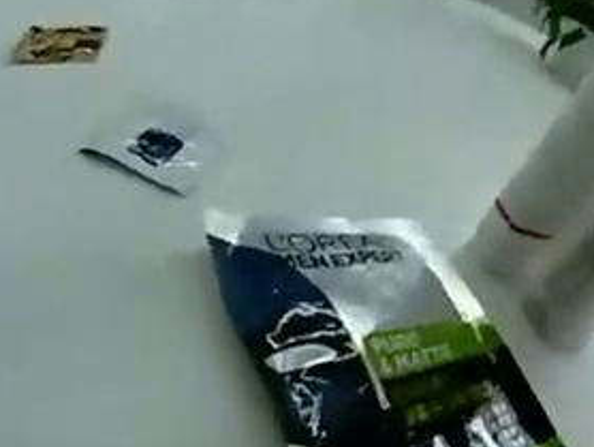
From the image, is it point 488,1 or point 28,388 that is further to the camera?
point 488,1

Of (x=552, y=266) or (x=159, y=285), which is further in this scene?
(x=552, y=266)

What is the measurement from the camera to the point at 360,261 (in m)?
0.195

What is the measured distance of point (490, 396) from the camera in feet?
0.522

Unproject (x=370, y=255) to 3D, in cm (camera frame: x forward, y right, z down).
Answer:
(20.0, 3.3, 1.4)

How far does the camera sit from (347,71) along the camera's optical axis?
36.4 centimetres

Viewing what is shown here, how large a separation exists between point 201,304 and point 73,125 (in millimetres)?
129

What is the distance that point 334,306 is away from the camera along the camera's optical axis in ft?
0.559

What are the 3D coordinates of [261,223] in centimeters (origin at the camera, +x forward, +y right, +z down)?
(19.6, -1.5, 0.0)

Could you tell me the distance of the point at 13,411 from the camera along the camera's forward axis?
0.111 metres

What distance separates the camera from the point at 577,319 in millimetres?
185

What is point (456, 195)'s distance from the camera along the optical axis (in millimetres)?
271

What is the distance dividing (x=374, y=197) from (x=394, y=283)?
0.207 ft

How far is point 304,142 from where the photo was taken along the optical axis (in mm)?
259

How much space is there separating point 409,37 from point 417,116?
24.4cm

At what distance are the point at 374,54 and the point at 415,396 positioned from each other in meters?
0.358

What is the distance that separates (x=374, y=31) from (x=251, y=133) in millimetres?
318

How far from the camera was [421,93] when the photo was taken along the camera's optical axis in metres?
0.383

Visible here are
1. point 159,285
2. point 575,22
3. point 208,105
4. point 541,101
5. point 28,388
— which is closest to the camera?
point 28,388

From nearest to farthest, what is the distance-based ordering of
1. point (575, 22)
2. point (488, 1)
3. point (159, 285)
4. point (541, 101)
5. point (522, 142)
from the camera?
point (159, 285) → point (522, 142) → point (541, 101) → point (575, 22) → point (488, 1)

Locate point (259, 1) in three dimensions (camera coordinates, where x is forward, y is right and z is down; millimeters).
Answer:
(446, -49, -239)

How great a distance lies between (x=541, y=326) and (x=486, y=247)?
0.051m

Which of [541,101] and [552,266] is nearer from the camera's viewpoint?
[552,266]
